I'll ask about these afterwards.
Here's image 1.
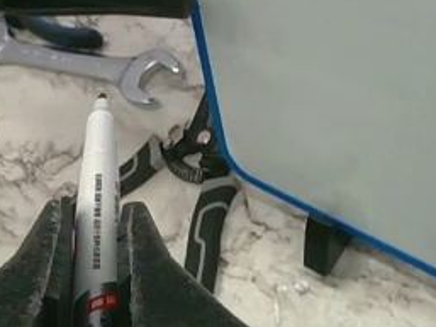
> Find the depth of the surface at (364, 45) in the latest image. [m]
0.245
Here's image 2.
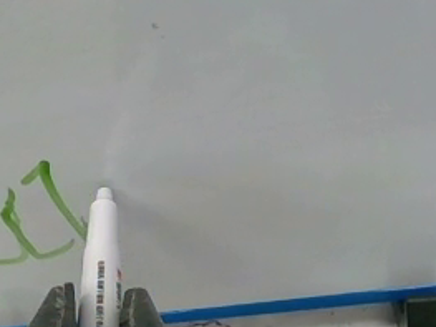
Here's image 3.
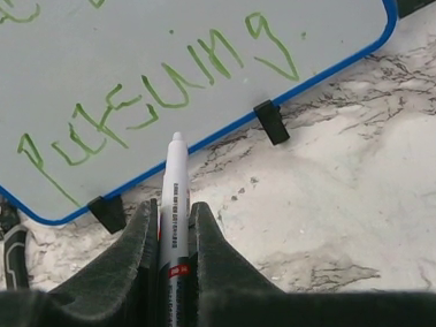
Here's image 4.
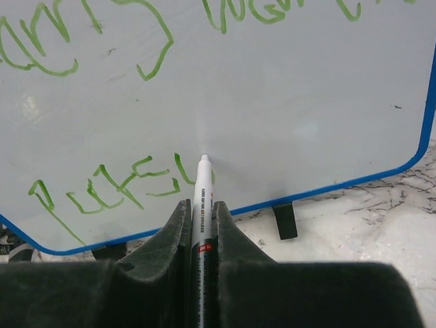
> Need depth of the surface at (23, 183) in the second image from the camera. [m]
0.190
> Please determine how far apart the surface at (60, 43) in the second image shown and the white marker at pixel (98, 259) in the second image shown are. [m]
0.054
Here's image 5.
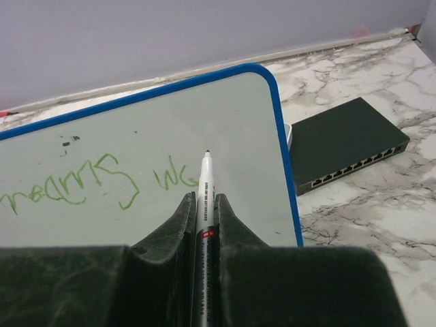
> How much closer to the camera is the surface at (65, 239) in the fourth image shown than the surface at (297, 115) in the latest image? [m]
0.195
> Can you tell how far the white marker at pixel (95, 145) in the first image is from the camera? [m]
0.166
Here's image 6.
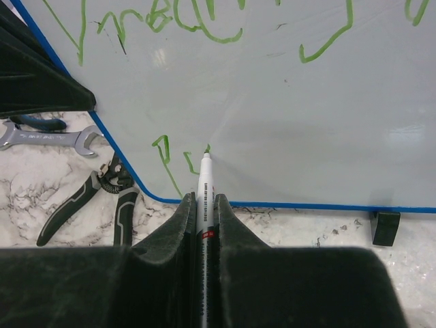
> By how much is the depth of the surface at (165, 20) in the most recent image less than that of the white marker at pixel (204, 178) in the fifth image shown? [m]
0.025
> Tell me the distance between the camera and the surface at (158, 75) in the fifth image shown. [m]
0.624
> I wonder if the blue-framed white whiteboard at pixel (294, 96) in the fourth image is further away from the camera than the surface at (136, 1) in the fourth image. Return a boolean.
True
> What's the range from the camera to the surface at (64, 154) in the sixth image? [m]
0.354
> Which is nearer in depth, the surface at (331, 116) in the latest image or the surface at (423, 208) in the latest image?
surface at (331, 116) in the latest image
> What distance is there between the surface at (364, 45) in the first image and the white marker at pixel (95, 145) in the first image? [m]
0.121
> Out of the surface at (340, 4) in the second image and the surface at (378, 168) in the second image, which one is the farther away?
surface at (378, 168) in the second image
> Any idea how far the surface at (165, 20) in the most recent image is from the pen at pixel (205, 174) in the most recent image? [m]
0.087
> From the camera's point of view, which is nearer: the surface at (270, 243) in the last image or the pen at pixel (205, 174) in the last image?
pen at pixel (205, 174) in the last image
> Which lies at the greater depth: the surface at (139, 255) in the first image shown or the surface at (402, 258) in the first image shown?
surface at (402, 258) in the first image shown
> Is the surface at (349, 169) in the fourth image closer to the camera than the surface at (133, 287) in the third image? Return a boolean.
False
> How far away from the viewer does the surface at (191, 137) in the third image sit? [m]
0.318
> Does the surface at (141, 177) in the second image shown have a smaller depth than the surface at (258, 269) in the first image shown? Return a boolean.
True
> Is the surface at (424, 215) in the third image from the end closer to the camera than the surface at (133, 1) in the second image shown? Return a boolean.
False
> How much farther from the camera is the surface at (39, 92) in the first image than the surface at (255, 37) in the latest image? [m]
0.362
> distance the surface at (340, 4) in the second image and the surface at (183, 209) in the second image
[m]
0.075
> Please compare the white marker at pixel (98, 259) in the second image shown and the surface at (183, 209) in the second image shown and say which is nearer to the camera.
white marker at pixel (98, 259) in the second image shown
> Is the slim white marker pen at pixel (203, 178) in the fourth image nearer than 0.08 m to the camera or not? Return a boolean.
False
